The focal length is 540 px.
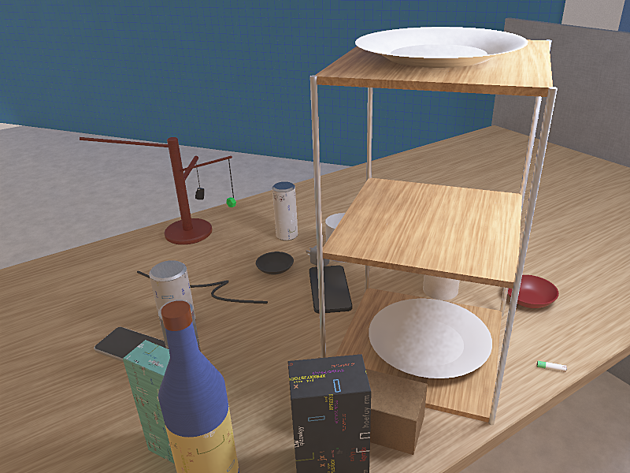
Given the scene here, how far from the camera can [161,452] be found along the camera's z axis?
751 millimetres

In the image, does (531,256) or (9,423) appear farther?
(531,256)

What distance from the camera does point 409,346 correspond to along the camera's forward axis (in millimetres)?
921

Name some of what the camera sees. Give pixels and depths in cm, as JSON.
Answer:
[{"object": "phone", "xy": [333, 289], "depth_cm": 108.4}, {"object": "box", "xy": [331, 414], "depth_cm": 64.8}, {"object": "bowl", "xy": [535, 292], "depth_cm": 105.8}, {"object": "bottle", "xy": [194, 401], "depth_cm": 58.6}]

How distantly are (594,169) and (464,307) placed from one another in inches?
33.48

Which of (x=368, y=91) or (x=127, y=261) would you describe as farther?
(x=127, y=261)

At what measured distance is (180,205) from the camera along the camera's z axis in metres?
1.275

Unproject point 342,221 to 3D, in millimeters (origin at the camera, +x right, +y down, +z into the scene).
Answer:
(42, -24, 824)

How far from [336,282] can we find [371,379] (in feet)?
1.132

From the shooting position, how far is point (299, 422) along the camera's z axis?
2.130ft

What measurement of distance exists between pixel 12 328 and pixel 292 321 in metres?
0.538

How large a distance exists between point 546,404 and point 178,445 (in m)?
0.559

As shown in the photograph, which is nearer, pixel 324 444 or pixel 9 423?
pixel 324 444

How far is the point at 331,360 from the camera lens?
0.682m

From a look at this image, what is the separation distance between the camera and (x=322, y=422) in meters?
0.653

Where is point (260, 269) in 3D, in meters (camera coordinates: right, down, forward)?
(-0.116, 0.069, 1.138)

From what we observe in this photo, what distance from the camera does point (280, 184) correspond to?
4.062 ft

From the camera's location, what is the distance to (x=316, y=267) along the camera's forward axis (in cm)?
115.7
